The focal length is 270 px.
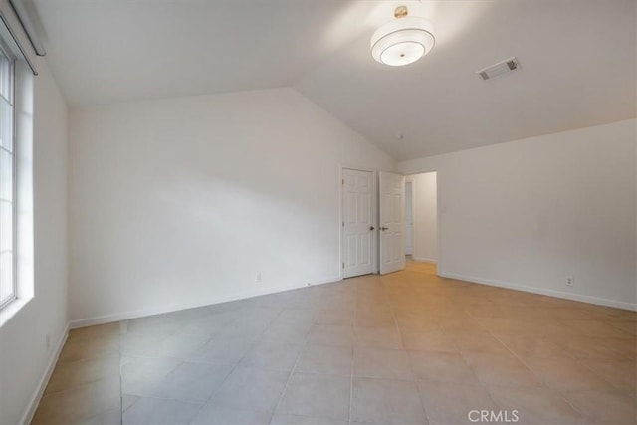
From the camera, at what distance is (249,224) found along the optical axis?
375 cm

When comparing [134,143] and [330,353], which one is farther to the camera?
[134,143]

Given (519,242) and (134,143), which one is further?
(519,242)

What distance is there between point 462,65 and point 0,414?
4343 millimetres

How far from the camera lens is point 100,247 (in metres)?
2.87

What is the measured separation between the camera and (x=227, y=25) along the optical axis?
2072 mm

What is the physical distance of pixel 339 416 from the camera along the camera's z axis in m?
1.56

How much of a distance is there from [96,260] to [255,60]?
2721 millimetres

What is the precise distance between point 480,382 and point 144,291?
3.37 meters

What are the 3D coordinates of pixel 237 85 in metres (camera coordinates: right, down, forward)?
(-1.03, -1.61, 3.38)

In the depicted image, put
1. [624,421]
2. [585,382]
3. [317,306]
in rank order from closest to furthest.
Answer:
[624,421], [585,382], [317,306]

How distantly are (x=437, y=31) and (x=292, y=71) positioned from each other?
5.55 ft

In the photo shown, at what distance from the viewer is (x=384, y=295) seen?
12.6 feet

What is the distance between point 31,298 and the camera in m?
1.67

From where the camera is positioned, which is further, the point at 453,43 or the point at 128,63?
the point at 453,43

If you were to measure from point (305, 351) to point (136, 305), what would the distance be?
2.10 m

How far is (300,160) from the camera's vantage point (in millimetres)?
4246

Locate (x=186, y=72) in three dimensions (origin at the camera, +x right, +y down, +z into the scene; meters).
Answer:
(-1.31, -1.39, 2.64)

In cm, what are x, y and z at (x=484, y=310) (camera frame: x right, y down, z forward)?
(200, 118, 321)

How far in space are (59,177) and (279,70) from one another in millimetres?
2480

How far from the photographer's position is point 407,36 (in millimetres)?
2205

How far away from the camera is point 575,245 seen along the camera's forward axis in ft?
11.6

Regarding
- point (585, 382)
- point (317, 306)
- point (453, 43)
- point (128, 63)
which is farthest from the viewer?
point (317, 306)
